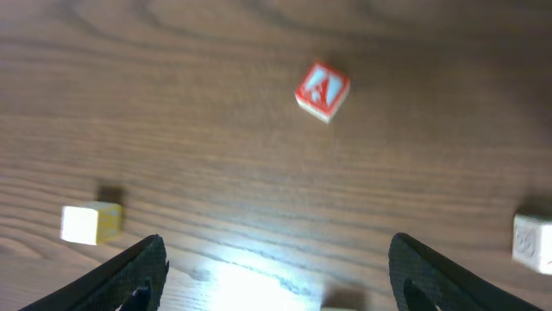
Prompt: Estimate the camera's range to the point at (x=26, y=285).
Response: Looks like 27.8 cm.

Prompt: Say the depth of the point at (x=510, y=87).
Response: 20.7 cm.

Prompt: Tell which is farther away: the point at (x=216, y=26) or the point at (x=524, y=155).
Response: Probably the point at (x=216, y=26).

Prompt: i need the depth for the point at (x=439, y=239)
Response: I'd say 21.1 cm.

